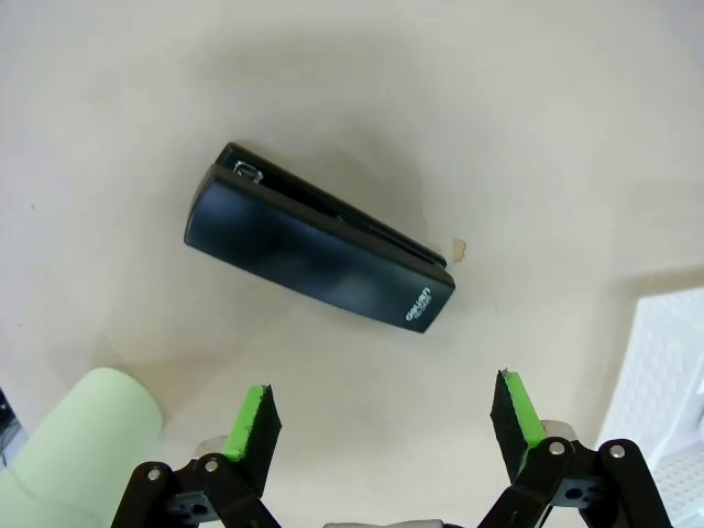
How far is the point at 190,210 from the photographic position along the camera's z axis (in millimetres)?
124

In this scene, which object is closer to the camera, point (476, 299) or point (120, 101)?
point (120, 101)

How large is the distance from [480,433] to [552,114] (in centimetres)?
20.8

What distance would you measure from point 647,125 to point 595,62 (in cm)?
5.0

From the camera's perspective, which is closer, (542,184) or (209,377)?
(542,184)

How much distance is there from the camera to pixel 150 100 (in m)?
0.161

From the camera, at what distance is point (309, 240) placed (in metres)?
0.136

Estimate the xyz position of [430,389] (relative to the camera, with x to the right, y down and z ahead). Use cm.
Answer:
(4.3, 6.6, 23.6)

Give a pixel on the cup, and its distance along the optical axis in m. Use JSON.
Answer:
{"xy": [92, 424], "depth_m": 0.179}

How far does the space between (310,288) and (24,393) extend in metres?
0.286

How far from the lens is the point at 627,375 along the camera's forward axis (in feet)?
0.746

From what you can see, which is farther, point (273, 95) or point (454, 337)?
point (454, 337)

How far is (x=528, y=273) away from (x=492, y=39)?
4.90 inches

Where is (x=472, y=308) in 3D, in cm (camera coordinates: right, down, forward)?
(6.2, 1.4, 21.4)

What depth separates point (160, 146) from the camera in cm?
17.1

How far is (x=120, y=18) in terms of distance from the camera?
0.141 m

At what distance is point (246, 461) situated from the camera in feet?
0.330

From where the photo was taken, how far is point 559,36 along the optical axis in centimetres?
15.4

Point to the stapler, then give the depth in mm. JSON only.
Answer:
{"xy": [319, 254], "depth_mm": 140}
